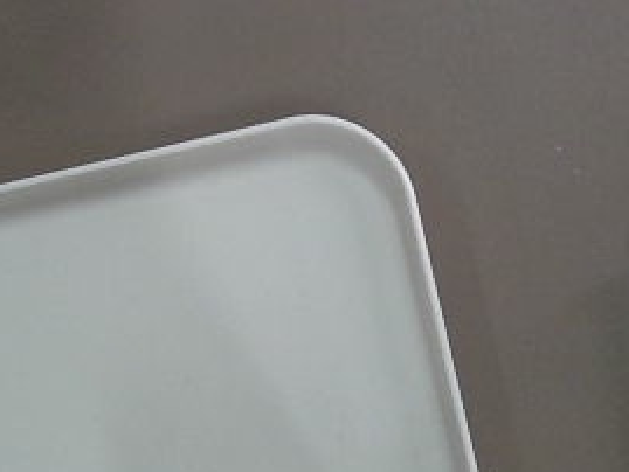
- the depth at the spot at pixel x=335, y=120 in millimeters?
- 364 mm
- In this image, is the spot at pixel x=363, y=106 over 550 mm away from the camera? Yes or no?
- no
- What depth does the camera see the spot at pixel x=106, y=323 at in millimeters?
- 365 mm
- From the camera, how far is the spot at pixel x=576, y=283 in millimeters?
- 364 mm
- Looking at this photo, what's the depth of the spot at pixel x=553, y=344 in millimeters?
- 362 mm
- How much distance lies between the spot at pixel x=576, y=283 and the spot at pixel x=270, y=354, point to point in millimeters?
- 105 mm
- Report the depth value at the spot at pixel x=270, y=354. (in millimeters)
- 362 mm
